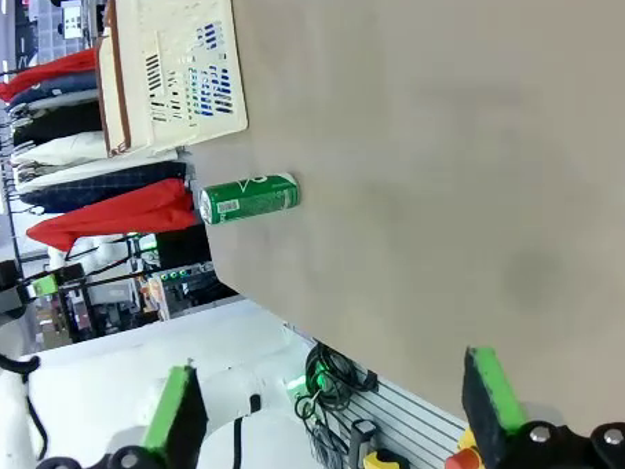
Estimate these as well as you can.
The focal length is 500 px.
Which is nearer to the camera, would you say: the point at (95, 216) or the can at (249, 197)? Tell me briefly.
The can at (249, 197).
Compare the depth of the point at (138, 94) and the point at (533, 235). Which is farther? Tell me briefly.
The point at (138, 94) is farther.
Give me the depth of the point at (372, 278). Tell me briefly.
0.573 m.
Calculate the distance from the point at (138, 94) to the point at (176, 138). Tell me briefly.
~0.095 m
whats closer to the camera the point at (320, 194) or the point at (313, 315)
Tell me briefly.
The point at (320, 194) is closer.
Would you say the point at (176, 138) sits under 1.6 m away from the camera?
Yes
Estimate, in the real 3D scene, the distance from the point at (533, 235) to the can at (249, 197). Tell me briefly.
~0.392 m
